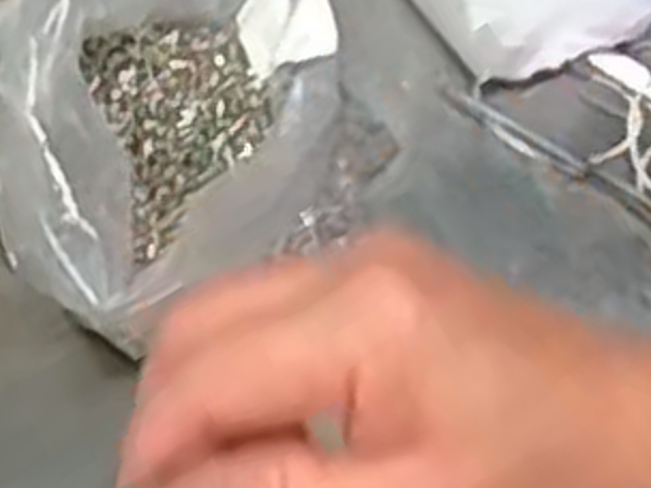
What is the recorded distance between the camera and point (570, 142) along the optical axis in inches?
18.41

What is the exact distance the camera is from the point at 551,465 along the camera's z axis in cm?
27.9

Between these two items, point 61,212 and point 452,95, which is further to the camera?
point 452,95

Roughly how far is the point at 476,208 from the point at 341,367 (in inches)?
7.08

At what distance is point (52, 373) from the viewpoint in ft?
1.28

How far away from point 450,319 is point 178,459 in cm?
5.8

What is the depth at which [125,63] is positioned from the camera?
1.427 ft

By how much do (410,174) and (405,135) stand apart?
1.5cm

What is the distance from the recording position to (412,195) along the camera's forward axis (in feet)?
1.47

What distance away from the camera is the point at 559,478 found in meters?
0.28

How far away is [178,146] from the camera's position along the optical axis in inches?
16.92

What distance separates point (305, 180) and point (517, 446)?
5.97 inches

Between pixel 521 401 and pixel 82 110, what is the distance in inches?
6.14

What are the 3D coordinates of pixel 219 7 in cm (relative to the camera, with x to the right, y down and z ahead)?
(-3.3, -7.3, 46.3)

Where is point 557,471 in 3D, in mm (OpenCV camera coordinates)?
(41, 40, 280)

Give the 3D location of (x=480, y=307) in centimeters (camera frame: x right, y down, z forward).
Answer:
(2.8, 1.1, 28.3)

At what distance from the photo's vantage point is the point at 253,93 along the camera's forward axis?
0.44 meters

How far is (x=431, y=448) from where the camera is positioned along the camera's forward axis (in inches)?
10.88

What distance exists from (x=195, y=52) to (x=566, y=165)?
4.58 inches
